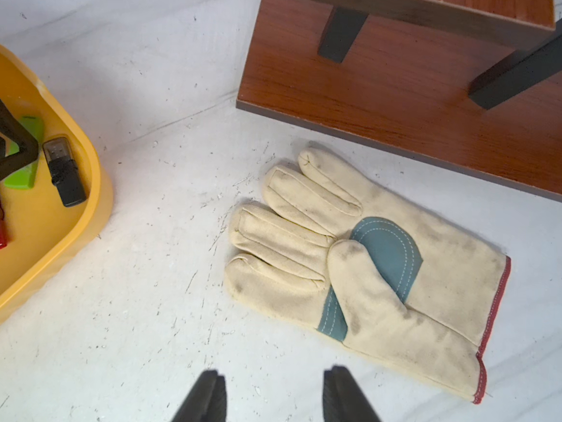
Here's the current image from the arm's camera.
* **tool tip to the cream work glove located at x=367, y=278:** 195 millimeters
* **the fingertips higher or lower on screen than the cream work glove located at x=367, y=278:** Lower
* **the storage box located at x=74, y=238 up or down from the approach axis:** Down
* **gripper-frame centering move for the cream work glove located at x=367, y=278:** Right: 78 millimeters, then down: 88 millimeters
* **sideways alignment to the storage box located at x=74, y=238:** Left: 127 millimeters
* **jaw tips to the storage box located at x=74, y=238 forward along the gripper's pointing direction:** 111 millimeters
